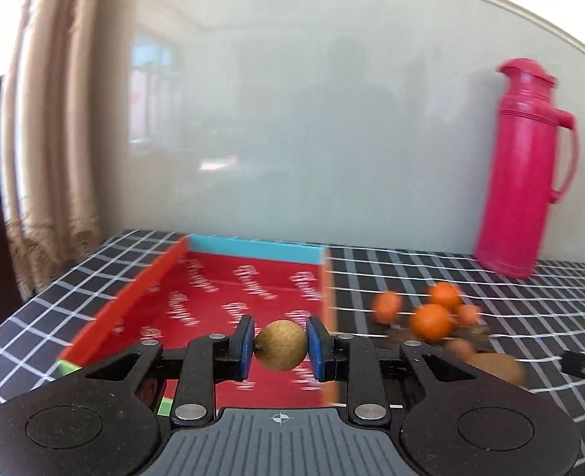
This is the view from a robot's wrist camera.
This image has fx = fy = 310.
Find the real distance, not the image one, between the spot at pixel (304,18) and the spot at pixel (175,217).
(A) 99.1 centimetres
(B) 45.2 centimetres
(B)
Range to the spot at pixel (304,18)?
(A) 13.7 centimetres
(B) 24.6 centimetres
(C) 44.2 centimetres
(C)
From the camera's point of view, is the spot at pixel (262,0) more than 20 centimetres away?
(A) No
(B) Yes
(B)
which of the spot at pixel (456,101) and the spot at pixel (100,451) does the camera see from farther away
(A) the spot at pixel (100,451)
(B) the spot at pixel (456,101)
(B)
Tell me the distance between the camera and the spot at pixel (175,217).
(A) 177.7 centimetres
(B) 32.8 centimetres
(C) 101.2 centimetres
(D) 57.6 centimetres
(D)
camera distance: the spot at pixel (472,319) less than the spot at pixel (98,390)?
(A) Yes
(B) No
(B)
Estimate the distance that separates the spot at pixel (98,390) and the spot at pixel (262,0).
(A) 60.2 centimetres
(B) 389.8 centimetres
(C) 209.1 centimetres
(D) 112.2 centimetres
(A)
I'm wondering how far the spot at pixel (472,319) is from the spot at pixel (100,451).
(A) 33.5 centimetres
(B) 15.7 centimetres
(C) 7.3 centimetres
(A)
